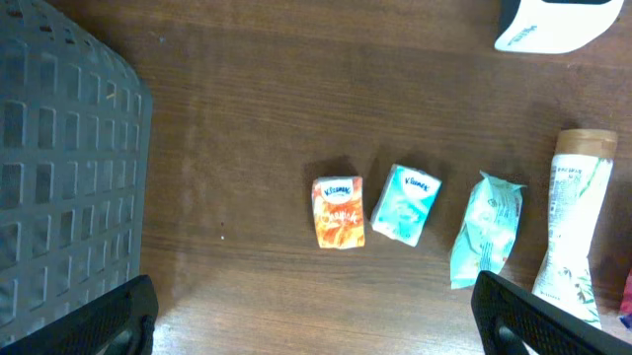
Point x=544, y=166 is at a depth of 36.0 cm.
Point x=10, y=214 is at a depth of 19.1 cm.
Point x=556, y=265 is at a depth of 31.9 cm.
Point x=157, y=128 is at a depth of 37.7 cm.
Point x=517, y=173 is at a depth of 36.1 cm.
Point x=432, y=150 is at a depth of 36.4 cm.
